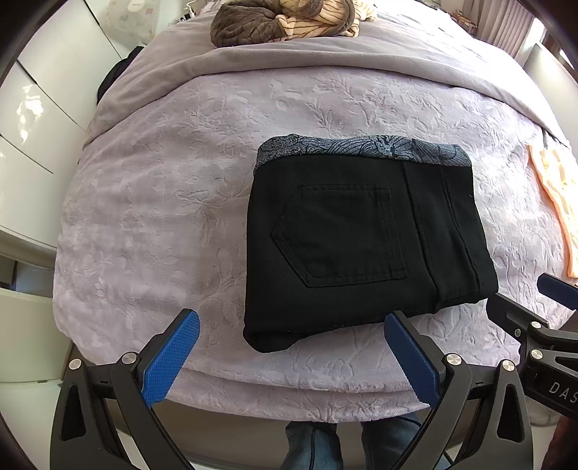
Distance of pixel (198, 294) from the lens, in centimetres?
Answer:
25.3 cm
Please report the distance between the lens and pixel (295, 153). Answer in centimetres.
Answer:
21.2 cm
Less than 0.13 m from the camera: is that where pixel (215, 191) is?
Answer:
no
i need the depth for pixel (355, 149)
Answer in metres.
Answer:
0.209 m
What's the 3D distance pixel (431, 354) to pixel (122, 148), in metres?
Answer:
0.558 m
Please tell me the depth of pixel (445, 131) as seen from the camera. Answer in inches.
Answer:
11.1 in
